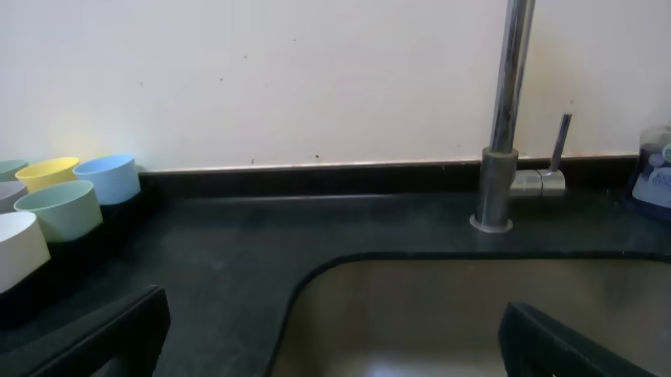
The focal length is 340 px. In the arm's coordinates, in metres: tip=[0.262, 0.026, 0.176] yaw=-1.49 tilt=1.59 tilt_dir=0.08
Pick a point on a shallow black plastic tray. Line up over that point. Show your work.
Shallow black plastic tray: pixel (47, 286)
Where the gripper would land: below the image
Offset right in the image ~ -0.317 m
Offset up in the image ~ 0.185 m
Image right, in the arm's axes = (cos(yaw), sin(yaw)) = (cos(-1.49), sin(-1.49)) = (0.081, -0.997)
Image up, in the arm's axes = (-sin(yaw), cos(yaw)) = (0.997, 0.081)
Move = offset right * image right + offset up * image up = -0.317 * (0.081, -0.997) + 0.185 * (0.997, 0.081) = (0.159, 0.331) m
New position = tip + move = (0.262, 0.026) + (0.159, 0.331) = (0.421, 0.357) m
Distance to move = sqrt(0.159**2 + 0.331**2) = 0.367 m
Lined up before moving (within 0.02 m)? 0.367 >= 0.02, so no
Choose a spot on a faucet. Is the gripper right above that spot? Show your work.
Faucet: pixel (506, 182)
Where the gripper would land: below the image
Offset right in the image ~ 0.172 m
Offset up in the image ~ 0.269 m
Image right, in the arm's axes = (cos(yaw), sin(yaw)) = (cos(-1.49), sin(-1.49)) = (0.081, -0.997)
Image up, in the arm's axes = (-sin(yaw), cos(yaw)) = (0.997, 0.081)
Move = offset right * image right + offset up * image up = 0.172 * (0.081, -0.997) + 0.269 * (0.997, 0.081) = (0.282, -0.150) m
New position = tip + move = (0.262, 0.026) + (0.282, -0.150) = (0.544, -0.124) m
Distance to move = sqrt(0.282**2 + (-0.150)**2) = 0.319 m
Lined up (within 0.02 m)? 0.319 >= 0.02, so no
